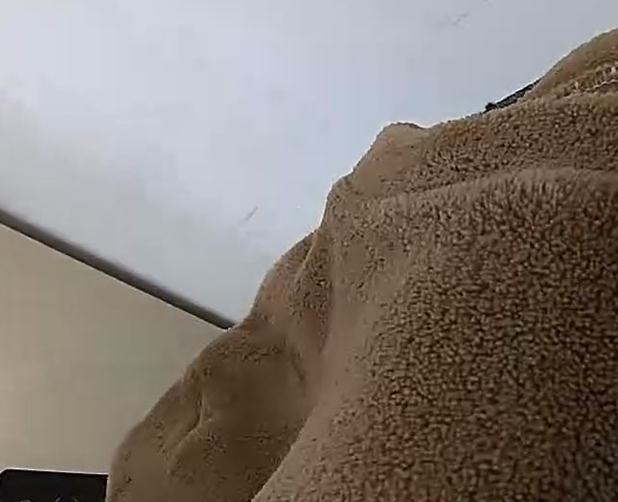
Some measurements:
- Estimate the camera's range to the spot at (295, 34). Give it in centimeters.
= 46
- Which object lies further away from the lens, the spot at (538, 313) or the spot at (122, 314)?
= spot at (122, 314)
- Given the spot at (215, 149) and the spot at (300, 41), return the one farther from the camera.
= spot at (215, 149)
